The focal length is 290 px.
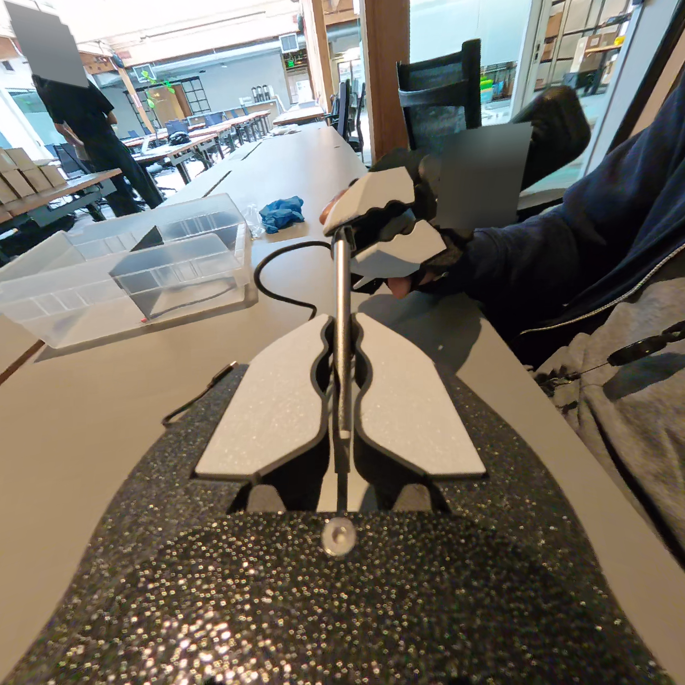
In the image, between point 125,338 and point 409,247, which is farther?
point 125,338

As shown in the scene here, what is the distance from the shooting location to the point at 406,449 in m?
0.068

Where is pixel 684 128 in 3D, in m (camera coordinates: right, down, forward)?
(0.287, -0.180, 0.242)

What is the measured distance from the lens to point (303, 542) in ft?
0.158

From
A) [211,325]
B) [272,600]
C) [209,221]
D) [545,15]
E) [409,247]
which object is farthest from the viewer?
[545,15]

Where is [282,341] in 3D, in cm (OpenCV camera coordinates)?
(-2.2, 0.0, 10.6)

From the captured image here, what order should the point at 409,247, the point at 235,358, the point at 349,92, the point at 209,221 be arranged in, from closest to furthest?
the point at 409,247 → the point at 235,358 → the point at 209,221 → the point at 349,92

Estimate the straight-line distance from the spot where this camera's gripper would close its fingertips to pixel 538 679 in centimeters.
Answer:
12.2

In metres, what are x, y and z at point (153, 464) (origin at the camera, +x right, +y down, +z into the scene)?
(-0.042, 0.027, 0.064)

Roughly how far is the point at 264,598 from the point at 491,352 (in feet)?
0.906

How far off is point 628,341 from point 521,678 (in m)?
0.299

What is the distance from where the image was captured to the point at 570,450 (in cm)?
19.5

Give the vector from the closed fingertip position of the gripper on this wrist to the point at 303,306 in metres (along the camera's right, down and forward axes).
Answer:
(-0.051, -0.036, 0.238)

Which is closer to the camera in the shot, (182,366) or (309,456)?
(309,456)

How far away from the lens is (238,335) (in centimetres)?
35.5

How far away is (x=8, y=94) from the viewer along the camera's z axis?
14.340ft

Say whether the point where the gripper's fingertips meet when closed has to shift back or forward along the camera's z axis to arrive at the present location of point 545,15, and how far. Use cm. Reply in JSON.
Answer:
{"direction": "forward", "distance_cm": 182.3}

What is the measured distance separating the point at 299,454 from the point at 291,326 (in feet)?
0.964

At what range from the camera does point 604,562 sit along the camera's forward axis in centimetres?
15.1

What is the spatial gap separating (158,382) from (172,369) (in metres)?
0.020

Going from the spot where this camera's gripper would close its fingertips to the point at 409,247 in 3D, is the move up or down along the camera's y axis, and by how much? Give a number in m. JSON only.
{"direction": "up", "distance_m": 0.051}

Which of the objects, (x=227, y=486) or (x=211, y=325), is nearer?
(x=227, y=486)

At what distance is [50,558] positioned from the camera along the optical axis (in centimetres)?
19.5

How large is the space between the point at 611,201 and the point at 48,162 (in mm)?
3270

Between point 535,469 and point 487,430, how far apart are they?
12 mm

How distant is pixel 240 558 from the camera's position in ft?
0.152

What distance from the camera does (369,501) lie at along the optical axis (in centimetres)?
19.1
